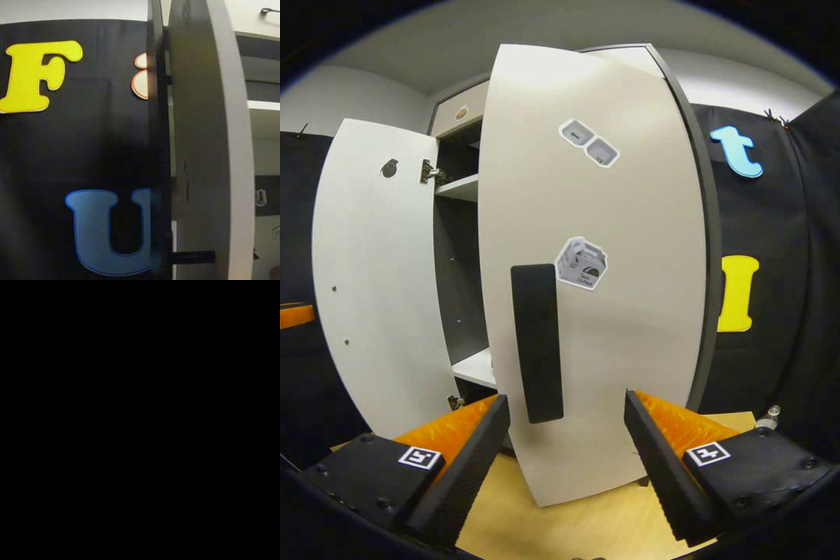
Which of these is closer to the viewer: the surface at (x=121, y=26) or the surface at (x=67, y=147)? The surface at (x=67, y=147)
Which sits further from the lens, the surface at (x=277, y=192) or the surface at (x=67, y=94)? The surface at (x=67, y=94)
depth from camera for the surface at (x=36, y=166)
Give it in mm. Roughly 860mm
